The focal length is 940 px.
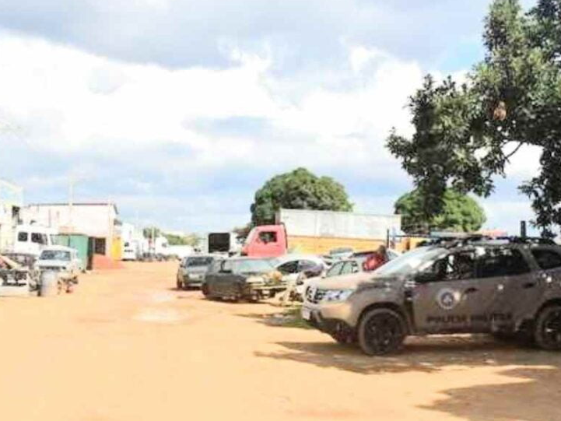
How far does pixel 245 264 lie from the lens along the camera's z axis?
30.5 metres

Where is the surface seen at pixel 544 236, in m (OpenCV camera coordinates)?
(5.05, 0.49, 18.43)

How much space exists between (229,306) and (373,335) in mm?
13303

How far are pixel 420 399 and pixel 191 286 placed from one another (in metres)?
28.9

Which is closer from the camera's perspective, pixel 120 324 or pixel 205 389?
pixel 205 389

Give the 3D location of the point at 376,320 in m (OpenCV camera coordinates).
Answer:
(1.46, 1.68, 14.53)

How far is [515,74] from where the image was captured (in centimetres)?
1467

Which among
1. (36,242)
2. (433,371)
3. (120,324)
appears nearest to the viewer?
(433,371)

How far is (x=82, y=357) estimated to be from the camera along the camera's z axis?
13.7 m

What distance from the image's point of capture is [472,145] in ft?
50.4

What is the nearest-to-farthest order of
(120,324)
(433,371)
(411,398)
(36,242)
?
(411,398) < (433,371) < (120,324) < (36,242)

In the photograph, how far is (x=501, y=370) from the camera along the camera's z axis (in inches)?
522

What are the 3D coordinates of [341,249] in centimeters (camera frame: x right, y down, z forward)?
(315, 203, 4936)

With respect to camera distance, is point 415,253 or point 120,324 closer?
point 415,253

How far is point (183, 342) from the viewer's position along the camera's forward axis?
16.2 meters

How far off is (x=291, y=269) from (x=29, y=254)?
59.1 ft

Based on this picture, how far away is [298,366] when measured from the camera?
13316 millimetres

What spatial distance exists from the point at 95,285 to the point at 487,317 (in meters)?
28.9

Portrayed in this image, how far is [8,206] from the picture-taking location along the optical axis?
232 ft

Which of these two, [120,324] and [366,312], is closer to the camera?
[366,312]

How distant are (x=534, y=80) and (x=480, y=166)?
1.71 metres

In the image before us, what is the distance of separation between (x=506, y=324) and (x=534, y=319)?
0.48m

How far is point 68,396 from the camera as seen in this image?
10.1 metres
